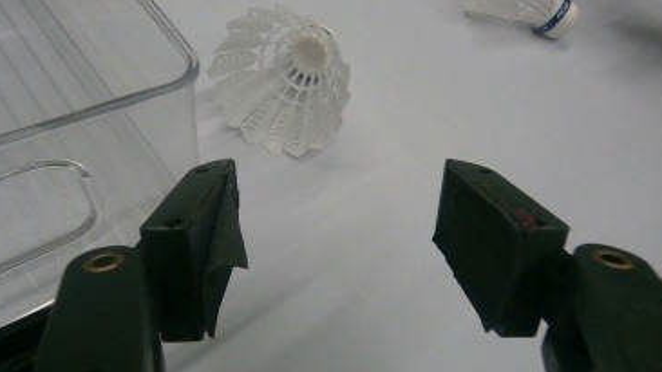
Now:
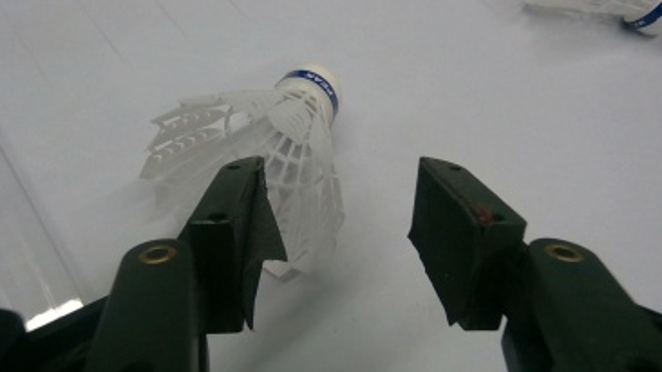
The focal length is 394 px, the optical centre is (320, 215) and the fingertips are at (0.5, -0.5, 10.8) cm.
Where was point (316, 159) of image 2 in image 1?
[323, 86]
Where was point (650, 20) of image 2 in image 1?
[551, 26]
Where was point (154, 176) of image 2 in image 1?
[214, 76]
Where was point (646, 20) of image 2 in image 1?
[549, 26]
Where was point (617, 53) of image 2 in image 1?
[533, 48]
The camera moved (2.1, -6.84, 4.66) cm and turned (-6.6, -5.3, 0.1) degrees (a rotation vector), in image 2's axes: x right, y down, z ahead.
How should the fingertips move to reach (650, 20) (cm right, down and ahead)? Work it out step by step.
Match in image 1: (551, 26)
Lens distortion: small
Without the rotation = (551, 26) rotated by (6.6, 5.3, -0.1) degrees = (621, -49)
Shift in y = -49 - 20 = -69 px
Pixels from centre = -49 - 215 = -264 px
Depth = (focal length * move down - pixels from centre * move ahead) / shift = (394 * (-6.84) - (-264) * 4.66) / (-69) = (-2694.96 - (-1230.24)) / (-69) = -1464.72 / (-69) = 21.2 cm
Right of the camera ~ 17.9 cm
Down from the camera ~ -10.6 cm
From the fingertips = (right, down, depth) - fingertips = (17.9, -10.6, 21.2) - (0.5, -0.5, 10.8) = (17.4, -10.1, 10.4) cm
Between the fingers? no
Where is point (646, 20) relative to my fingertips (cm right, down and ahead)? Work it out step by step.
Match in image 1: (549, 26)
Lens distortion: small
Without the rotation = (549, 26) rotated by (6.6, 5.3, -0.1) degrees = (619, -49)
Shift in y = -49 - 20 = -69 px
Pixels from centre = -49 - 215 = -264 px
Depth = (focal length * move down - pixels from centre * move ahead) / shift = (394 * (-6.84) - (-264) * 4.66) / (-69) = (-2694.96 - (-1230.24)) / (-69) = -1464.72 / (-69) = 21.2 cm
Right of the camera ~ 17.7 cm
Down from the camera ~ -10.6 cm
From the fingertips = (right, down, depth) - fingertips = (17.7, -10.6, 21.2) - (0.5, -0.5, 10.8) = (17.2, -10.1, 10.4) cm
Between the fingers? no
